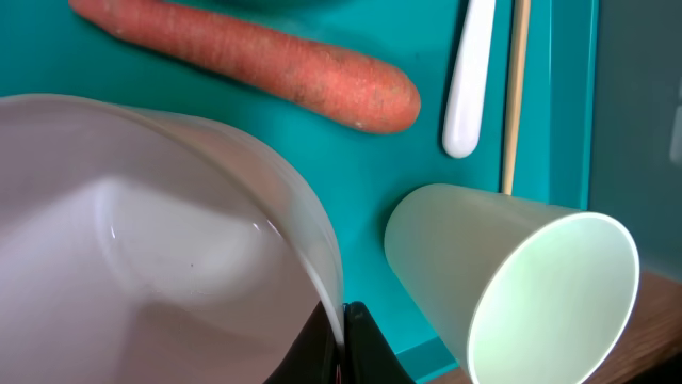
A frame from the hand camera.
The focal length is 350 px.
what depth is the surface at (x=36, y=237) at
[m]
Answer:
0.116
Does the camera see the surface at (x=179, y=35) at a greater distance than the surface at (x=451, y=35)? Write 1 for yes and 0 for no.
Answer:
0
Is the surface at (x=231, y=208) or the surface at (x=384, y=177) the nearer one?
Answer:
surface at (x=231, y=208)
